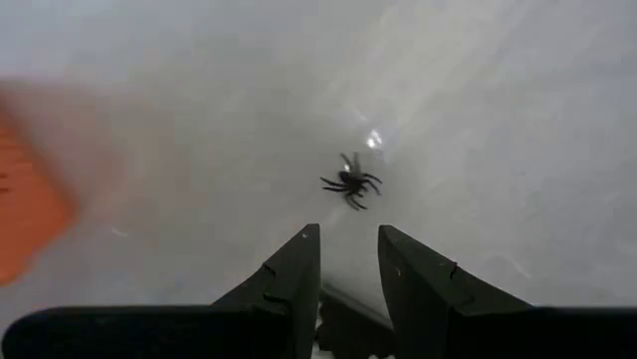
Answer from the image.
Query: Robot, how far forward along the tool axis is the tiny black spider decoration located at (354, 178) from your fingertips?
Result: 8.6 centimeters.
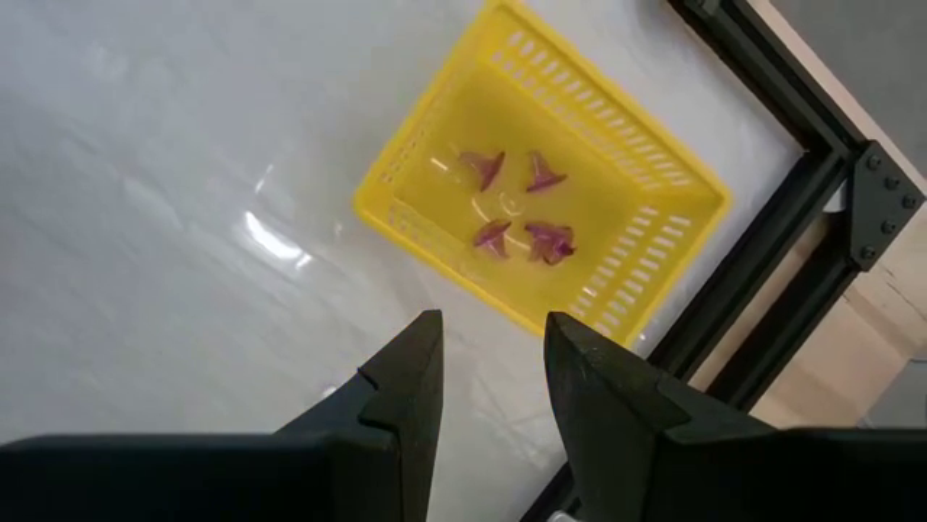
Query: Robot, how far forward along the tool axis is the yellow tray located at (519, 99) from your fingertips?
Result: 17.3 centimeters.
